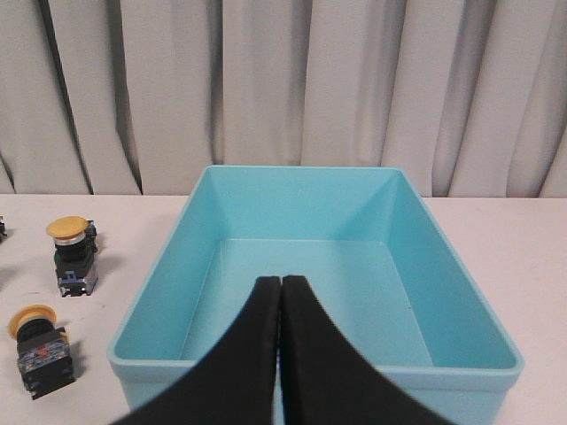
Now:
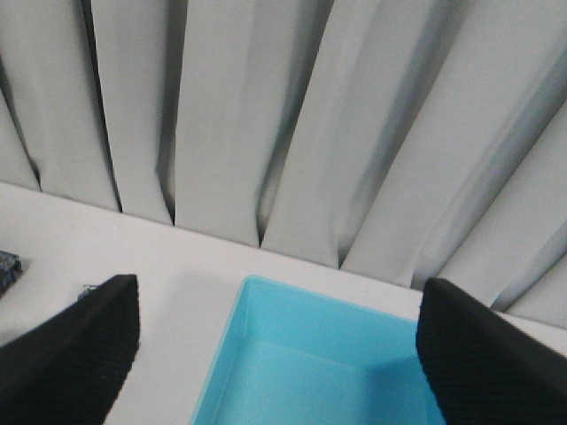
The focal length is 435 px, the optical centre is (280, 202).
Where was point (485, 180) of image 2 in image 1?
[381, 65]
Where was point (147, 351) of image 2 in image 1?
[133, 263]
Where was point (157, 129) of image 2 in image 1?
[111, 86]
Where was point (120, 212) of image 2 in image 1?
[92, 194]
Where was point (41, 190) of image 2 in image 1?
[15, 192]
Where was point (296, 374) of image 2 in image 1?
[272, 253]
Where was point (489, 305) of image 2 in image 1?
[429, 191]
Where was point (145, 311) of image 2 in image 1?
[127, 242]
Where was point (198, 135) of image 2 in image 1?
[146, 79]
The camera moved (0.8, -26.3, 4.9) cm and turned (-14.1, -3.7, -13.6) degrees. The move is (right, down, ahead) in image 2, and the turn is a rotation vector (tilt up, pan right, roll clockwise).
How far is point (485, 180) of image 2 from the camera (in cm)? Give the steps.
Match in image 1: (381, 65)
Lens distortion: small
With the camera's turn undone = (381, 65) rotated by (14.1, 3.7, 13.6) degrees = (472, -32)
Parallax in y = -32 - 180 = -212 px
Pixels from centre = -32 - 202 = -234 px
Depth = (focal length * move down - pixels from centre * move ahead) / parallax = (435 * (-26.3) - (-234) * 4.9) / (-212) = (-11440.5 - (-1146.6)) / (-212) = -10293.9 / (-212) = 48.6 cm
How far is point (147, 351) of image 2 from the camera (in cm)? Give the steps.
Match in image 1: (133, 263)
Lens distortion: small
With the camera's turn undone = (133, 263) rotated by (14.1, 3.7, 13.6) degrees = (165, 124)
Parallax in y = 124 - 351 = -227 px
Pixels from centre = 124 - 202 = -78 px
Depth = (focal length * move down - pixels from centre * move ahead) / parallax = (435 * (-26.3) - (-78) * 4.9) / (-227) = (-11440.5 - (-382.2)) / (-227) = -11058.3 / (-227) = 48.7 cm
